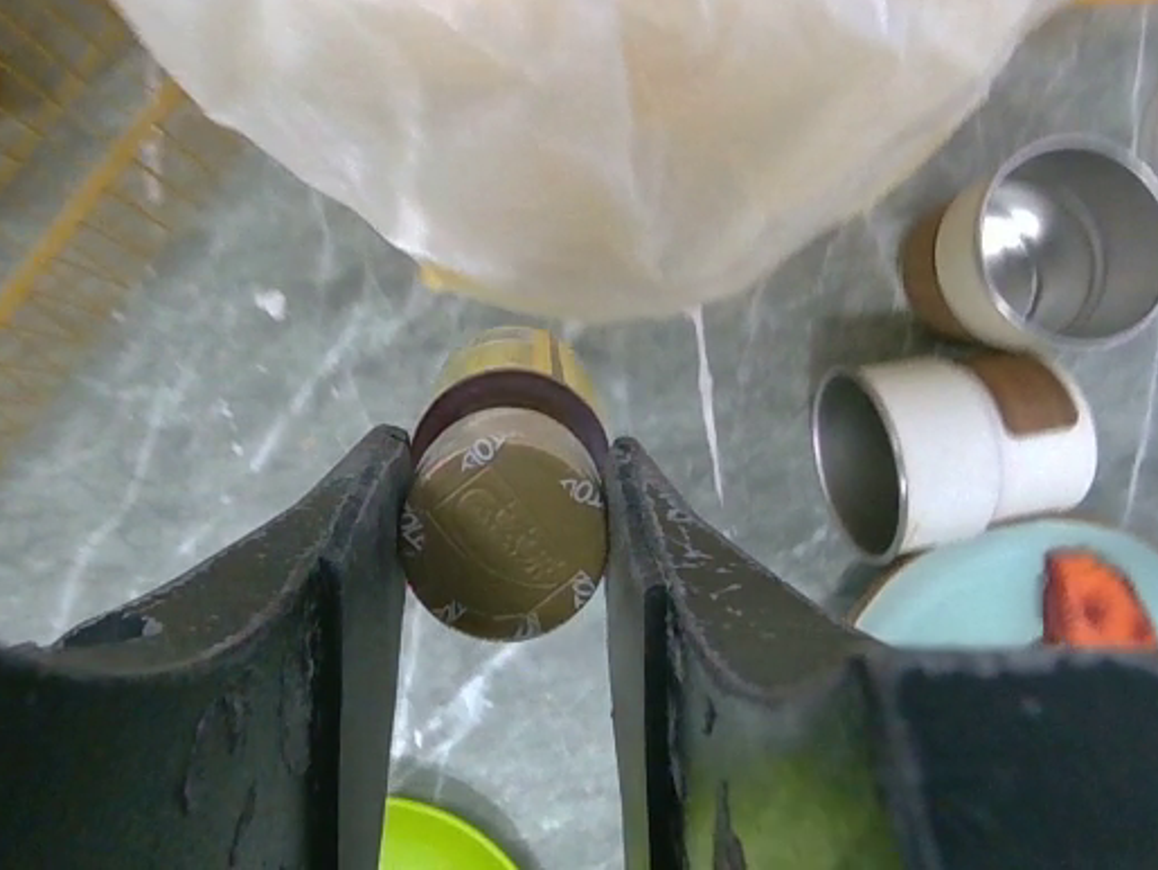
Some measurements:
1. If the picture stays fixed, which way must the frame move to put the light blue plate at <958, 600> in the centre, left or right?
right
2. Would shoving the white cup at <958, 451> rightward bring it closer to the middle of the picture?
no
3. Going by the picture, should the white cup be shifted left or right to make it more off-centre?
right
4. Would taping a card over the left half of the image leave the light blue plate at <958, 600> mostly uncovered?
yes
